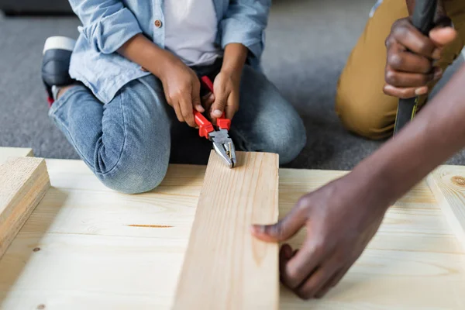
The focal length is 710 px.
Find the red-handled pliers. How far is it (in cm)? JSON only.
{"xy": [216, 135], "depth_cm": 110.9}
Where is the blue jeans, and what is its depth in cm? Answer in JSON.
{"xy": [149, 121], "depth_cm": 118.2}
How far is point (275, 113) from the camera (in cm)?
130.0
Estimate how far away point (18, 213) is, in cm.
105.2
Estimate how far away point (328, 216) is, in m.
0.85
